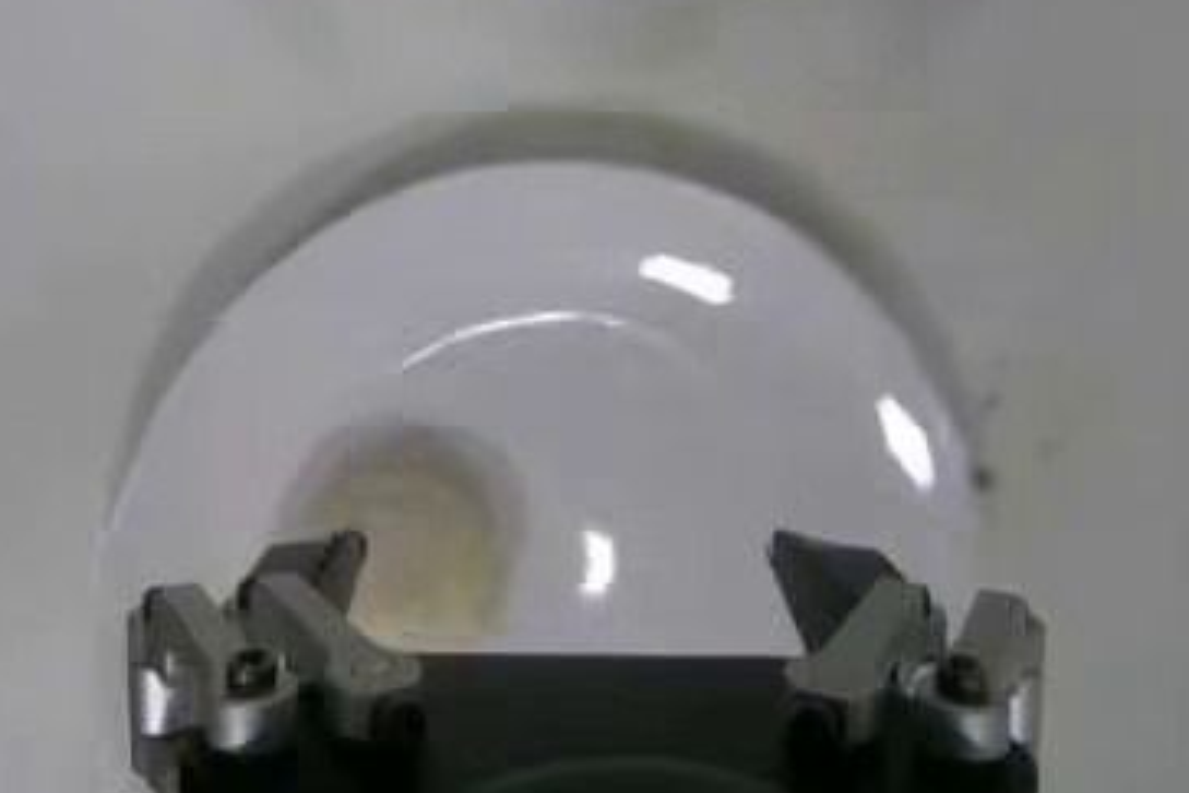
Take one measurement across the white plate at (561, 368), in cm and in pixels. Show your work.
Real size: about 27.6 cm
Opposite edges: (158, 407), (944, 407)
Size in pixels = 944 - 158 = 786 px
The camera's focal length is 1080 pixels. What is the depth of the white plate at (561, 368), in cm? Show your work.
Distance = focal length * real size / size in pixels = 1080 * 27.6 / 786 = 37.9 cm
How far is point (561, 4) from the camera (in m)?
0.383
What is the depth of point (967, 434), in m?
0.401
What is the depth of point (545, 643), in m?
0.385
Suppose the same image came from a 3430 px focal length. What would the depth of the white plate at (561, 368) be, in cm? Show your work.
Distance = focal length * real size / size in pixels = 3430 * 27.6 / 786 = 120.4 cm
